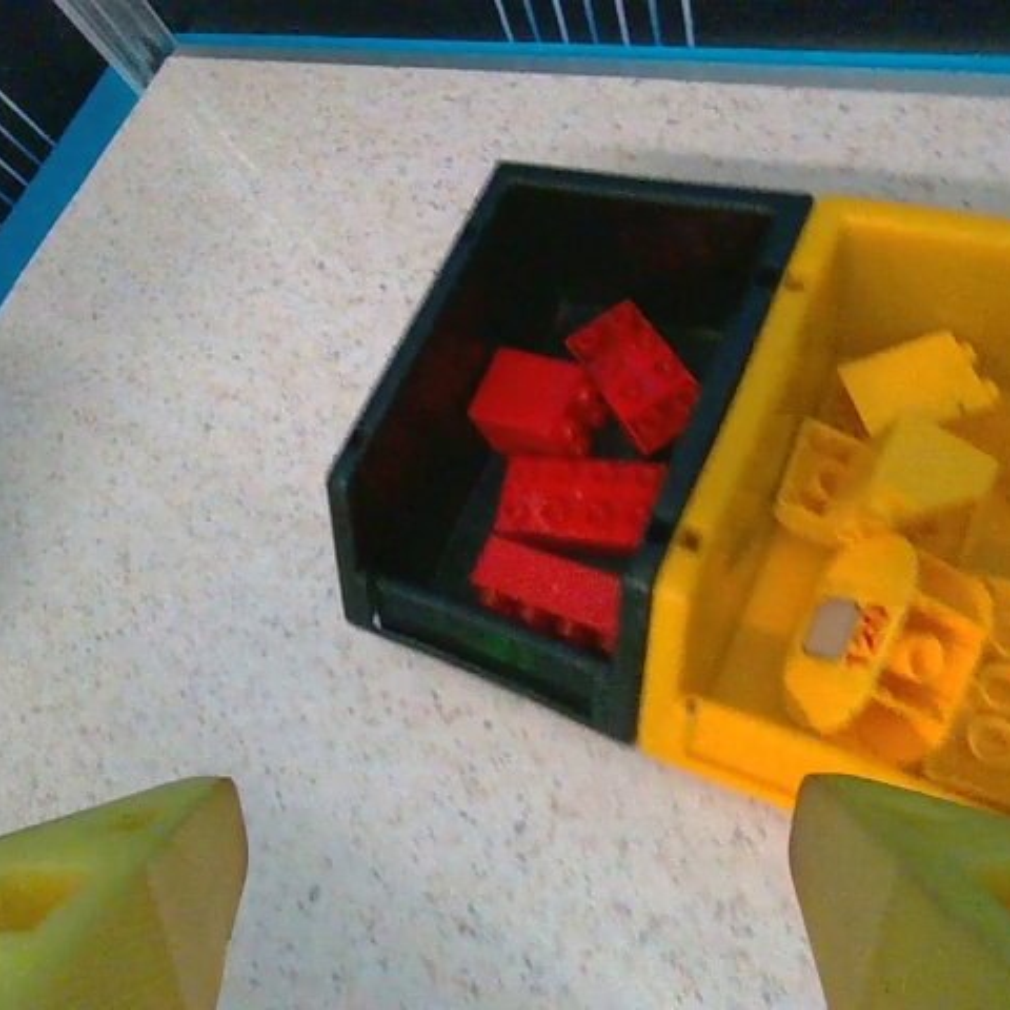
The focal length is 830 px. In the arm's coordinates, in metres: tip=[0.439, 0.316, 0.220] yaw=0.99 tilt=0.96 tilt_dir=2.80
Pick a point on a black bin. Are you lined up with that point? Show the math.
Black bin: pixel (554, 247)
Spot straight below the gripper: (714, 883)
Gap right in the image ≈ -0.031 m
Gap up in the image ≈ 0.235 m
Image right, in the arm's axes = (cos(yaw), sin(yaw)) = (cos(0.99), sin(0.99)) = (0.549, 0.836)
Image up, in the arm's axes = (-sin(yaw), cos(yaw)) = (-0.836, 0.549)
Move = gap right * image right + gap up * image up = -0.031 * (0.549, 0.836) + 0.235 * (-0.836, 0.549) = (-0.213, 0.103) m
New position = tip + move = (0.439, 0.316) + (-0.213, 0.103) = (0.226, 0.419) m
Distance to move = sqrt((-0.213)^2 + 0.103^2) = 0.237 m
Lined up (within 0.02 m)? 0.237 >= 0.02, so no
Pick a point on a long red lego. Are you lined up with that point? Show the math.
Long red lego: pixel (535, 405)
Spot straight below the gripper: (714, 883)
Gap right in the image ≈ -0.044 m
Gap up in the image ≈ 0.170 m
Image right, in the arm's axes = (cos(yaw), sin(yaw)) = (cos(0.99), sin(0.99)) = (0.549, 0.836)
Image up, in the arm's axes = (-sin(yaw), cos(yaw)) = (-0.836, 0.549)
Move = gap right * image right + gap up * image up = -0.044 * (0.549, 0.836) + 0.170 * (-0.836, 0.549) = (-0.166, 0.057) m
New position = tip + move = (0.439, 0.316) + (-0.166, 0.057) = (0.273, 0.373) m
Distance to move = sqrt((-0.166)^2 + 0.057^2) = 0.176 m
Lined up (within 0.02 m)? 0.176 >= 0.02, so no
